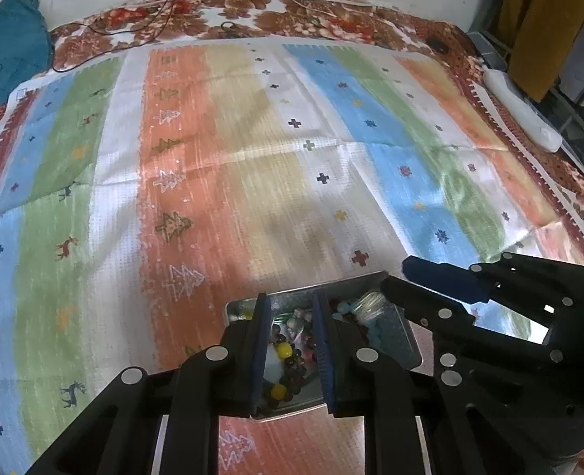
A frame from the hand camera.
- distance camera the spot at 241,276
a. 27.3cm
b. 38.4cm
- a. 27.3cm
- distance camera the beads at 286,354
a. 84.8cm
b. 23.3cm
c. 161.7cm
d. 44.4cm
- b. 23.3cm
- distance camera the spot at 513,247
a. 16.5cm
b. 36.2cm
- b. 36.2cm
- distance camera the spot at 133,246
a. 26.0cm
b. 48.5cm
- a. 26.0cm
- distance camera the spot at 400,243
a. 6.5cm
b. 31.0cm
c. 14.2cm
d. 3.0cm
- b. 31.0cm
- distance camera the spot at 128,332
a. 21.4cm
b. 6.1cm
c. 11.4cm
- a. 21.4cm
